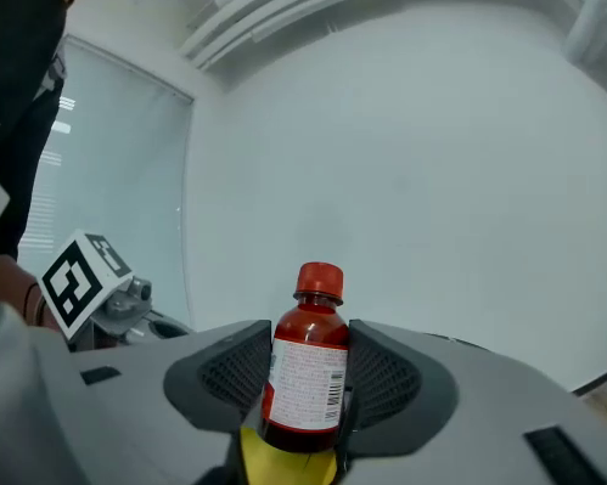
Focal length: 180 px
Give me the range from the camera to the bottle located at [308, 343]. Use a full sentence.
The image puts the bottle located at [308, 343] at a depth of 99 mm.
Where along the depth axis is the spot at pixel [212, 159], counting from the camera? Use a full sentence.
The camera sees the spot at pixel [212, 159] at a depth of 1080 mm.
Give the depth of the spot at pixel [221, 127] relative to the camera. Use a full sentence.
The image puts the spot at pixel [221, 127] at a depth of 1234 mm.
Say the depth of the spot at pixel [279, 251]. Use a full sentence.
Looking through the camera, the spot at pixel [279, 251] is about 892 mm away.
